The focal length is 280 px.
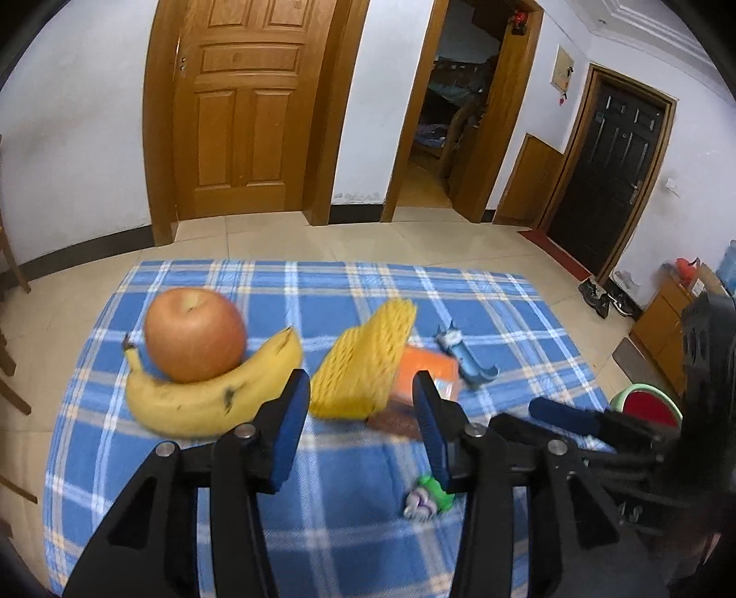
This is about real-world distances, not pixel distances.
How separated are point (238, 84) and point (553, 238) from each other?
9.891ft

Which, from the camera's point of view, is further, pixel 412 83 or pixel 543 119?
pixel 543 119

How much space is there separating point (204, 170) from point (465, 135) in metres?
2.191

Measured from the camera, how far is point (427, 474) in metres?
0.162

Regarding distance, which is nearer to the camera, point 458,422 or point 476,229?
point 458,422

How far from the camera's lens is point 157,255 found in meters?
1.115

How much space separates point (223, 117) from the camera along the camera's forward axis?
43.24 inches

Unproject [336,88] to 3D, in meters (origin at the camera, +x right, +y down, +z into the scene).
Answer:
(-0.136, -1.029, 1.058)

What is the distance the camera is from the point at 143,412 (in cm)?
12.8

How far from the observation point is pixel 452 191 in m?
2.351

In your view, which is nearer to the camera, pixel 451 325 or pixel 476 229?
pixel 451 325

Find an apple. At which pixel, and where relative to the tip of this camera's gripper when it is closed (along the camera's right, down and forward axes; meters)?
(194, 334), offset (-0.103, -0.017, 0.019)

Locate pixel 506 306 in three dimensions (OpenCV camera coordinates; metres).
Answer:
(0.177, 0.002, 0.322)

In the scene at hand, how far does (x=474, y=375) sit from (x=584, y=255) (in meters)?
2.844

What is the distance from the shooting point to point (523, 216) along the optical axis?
2.352m

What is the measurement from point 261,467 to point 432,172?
361.7 cm

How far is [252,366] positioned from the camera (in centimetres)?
16.6

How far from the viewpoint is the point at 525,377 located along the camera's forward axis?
0.240 m
